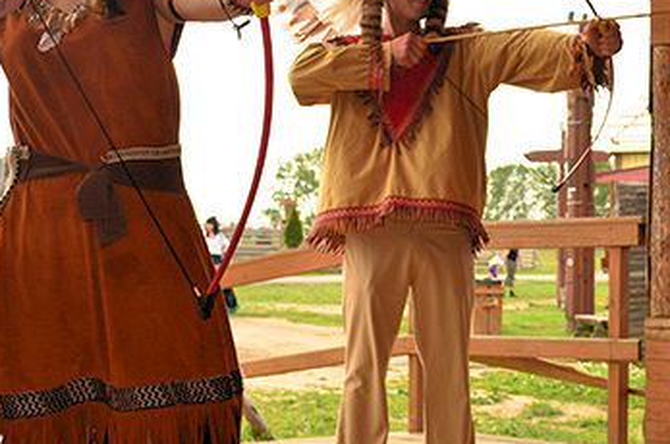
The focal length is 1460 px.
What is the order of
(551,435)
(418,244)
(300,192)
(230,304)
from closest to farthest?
(418,244) → (551,435) → (230,304) → (300,192)

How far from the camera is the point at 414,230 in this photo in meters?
3.56

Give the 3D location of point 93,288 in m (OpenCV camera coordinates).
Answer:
(-0.34, 0.09, 2.06)

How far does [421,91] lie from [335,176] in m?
0.31

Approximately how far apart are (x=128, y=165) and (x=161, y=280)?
17cm

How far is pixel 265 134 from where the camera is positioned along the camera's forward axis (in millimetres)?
2210

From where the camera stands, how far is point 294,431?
397 inches

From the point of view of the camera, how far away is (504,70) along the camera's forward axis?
353 cm

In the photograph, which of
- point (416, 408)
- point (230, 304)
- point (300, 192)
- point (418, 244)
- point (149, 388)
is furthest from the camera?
point (300, 192)

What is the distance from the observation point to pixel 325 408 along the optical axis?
1209 cm

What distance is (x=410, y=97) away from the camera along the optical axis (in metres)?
3.58

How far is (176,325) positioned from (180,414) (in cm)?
12

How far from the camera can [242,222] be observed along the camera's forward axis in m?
2.21

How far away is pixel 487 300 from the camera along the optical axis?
1472 centimetres

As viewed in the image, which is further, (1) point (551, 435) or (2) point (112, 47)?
(1) point (551, 435)

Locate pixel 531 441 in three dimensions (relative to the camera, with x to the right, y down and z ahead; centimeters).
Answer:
(72, 80, 539)

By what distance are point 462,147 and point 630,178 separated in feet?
46.7

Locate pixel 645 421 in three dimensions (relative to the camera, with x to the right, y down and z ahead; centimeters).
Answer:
(105, 68, 497)

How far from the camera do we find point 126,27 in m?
2.09

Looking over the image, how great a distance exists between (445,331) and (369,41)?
2.38ft

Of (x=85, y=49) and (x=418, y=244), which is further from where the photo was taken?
(x=418, y=244)

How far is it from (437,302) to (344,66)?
61 cm

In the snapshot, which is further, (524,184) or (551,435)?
(524,184)
